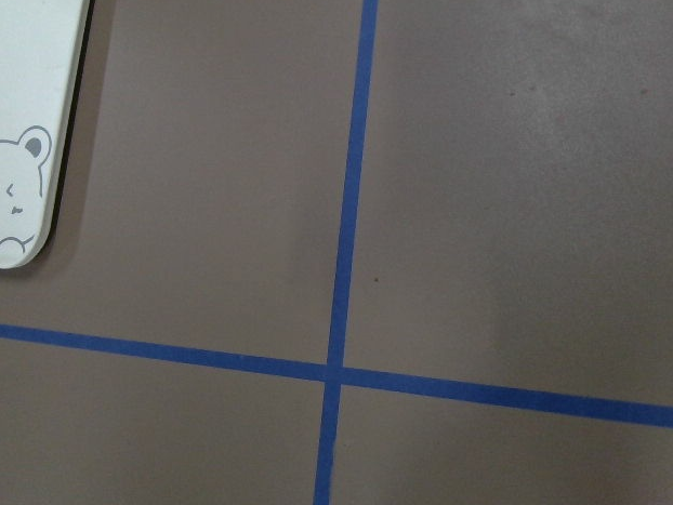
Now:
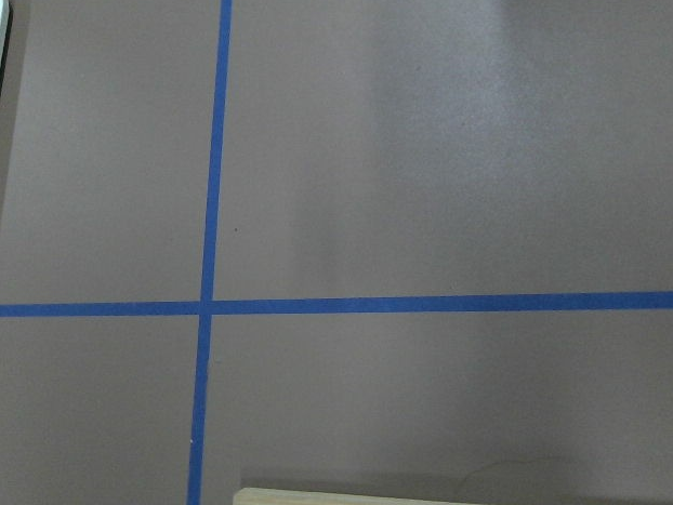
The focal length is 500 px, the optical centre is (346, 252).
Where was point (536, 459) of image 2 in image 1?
out of view
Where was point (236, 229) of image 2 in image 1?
[376, 280]
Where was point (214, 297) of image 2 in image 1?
[345, 363]
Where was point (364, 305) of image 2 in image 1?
[549, 402]
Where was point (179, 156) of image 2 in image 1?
[304, 177]
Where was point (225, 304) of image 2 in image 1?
[358, 373]
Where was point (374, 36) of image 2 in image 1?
[580, 39]
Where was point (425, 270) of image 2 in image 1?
[641, 368]
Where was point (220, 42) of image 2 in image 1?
[362, 33]
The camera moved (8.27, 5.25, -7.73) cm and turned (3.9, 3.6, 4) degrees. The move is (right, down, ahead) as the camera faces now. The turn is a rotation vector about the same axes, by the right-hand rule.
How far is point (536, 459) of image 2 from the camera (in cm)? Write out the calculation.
Match in image 1: out of view, so can't triangulate
Estimated depth ≈ 29.3 cm
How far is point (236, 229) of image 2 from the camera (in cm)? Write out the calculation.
Match in image 1: (376, 280)
Lens distortion: small
With the camera's turn undone = (376, 280) rotated by (-3.9, -3.6, -4) degrees = (348, 313)
Shift in x = 348 − 236 = 112 px
Pixels from centre = 348 − 346 = 2 px
Depth = (focal length × move right − pixels from centre × move ahead) ÷ shift = (500 × 8.27 − 2 × (-7.73)) ÷ 112 = (4135 − (-15.46)) ÷ 112 = 4150.46 ÷ 112 = 37.1 cm
